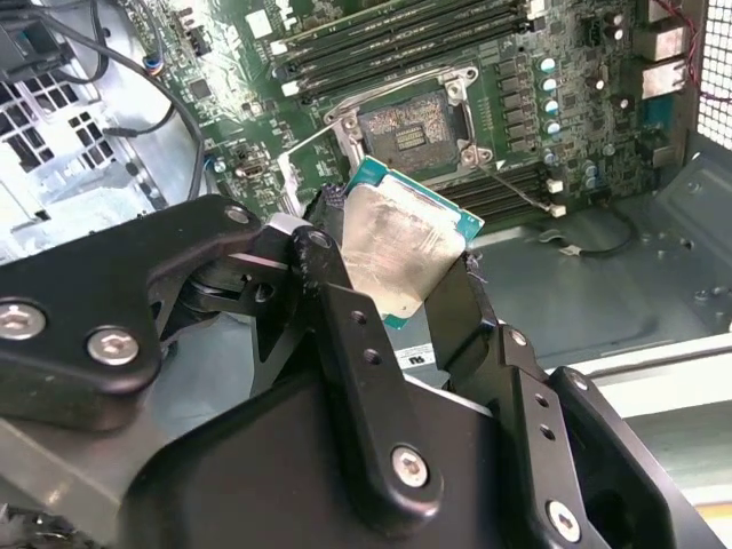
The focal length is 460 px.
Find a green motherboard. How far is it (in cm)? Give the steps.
Position in the image: (459, 92)
Edges: (196, 114), (642, 114)
Span in the image = 642 − 196 = 446 px
Real span ≈ 29.5 cm
Depth = focal length × real span ÷ span in the image = 460 × 29.5 ÷ 446 = 30.4 cm
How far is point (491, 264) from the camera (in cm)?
32.6
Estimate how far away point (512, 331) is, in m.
0.122
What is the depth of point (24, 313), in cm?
5.8
